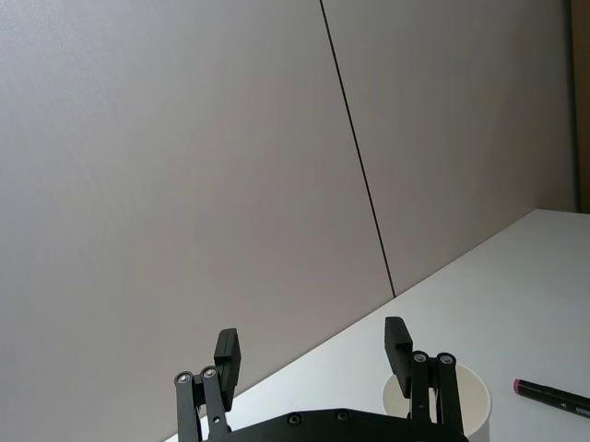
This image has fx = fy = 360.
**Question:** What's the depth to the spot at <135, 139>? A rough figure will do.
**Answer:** It's roughly 43 centimeters from the lens.

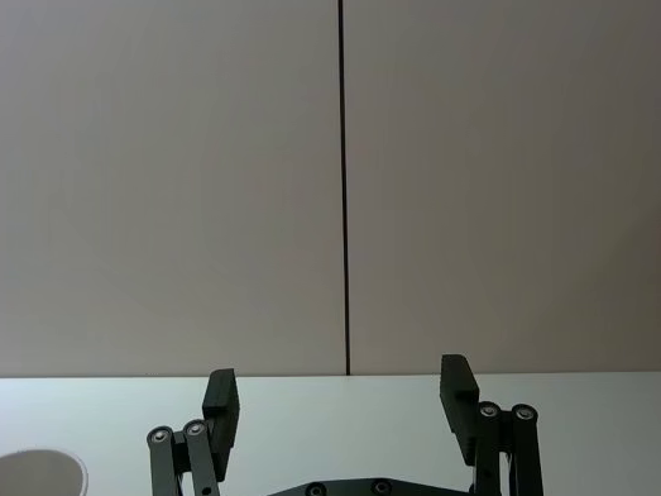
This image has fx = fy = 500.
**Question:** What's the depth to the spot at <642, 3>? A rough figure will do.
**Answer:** It's roughly 42 centimeters from the lens.

